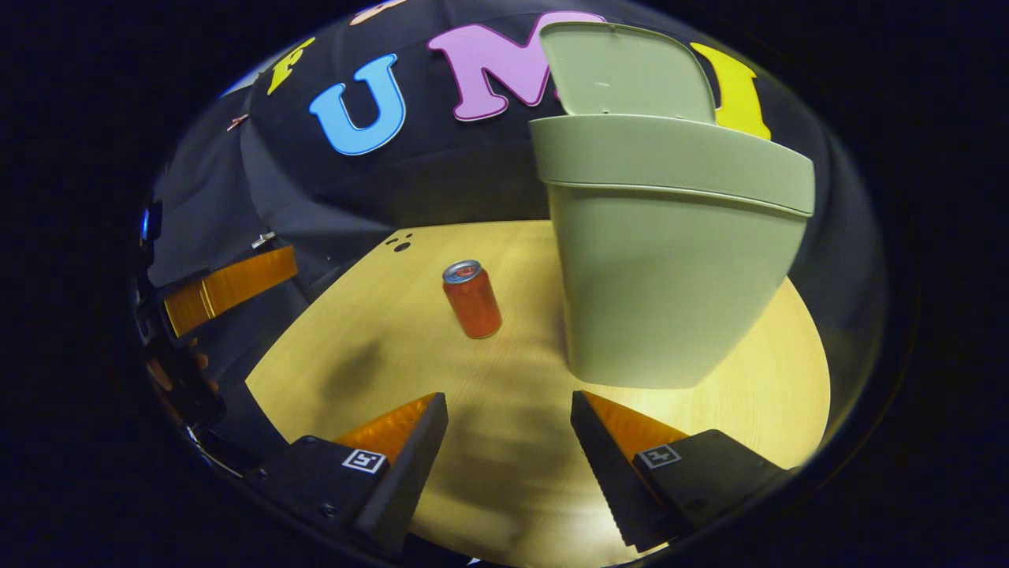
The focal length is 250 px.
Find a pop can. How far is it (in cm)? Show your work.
Location: (471, 300)
Edges: (452, 306), (493, 293)
Apparent span = sqrt((493 - 452)^2 + (306 - 293)^2) = 43 px
Actual span ≈ 5.8 cm
Depth = focal length * actual span / apparent span = 250 * 5.8 / 43 = 33.7 cm
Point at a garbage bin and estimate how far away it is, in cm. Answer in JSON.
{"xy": [670, 268], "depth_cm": 13.3}
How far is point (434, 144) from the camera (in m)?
0.472
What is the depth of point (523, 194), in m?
0.567
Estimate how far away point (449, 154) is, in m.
0.493
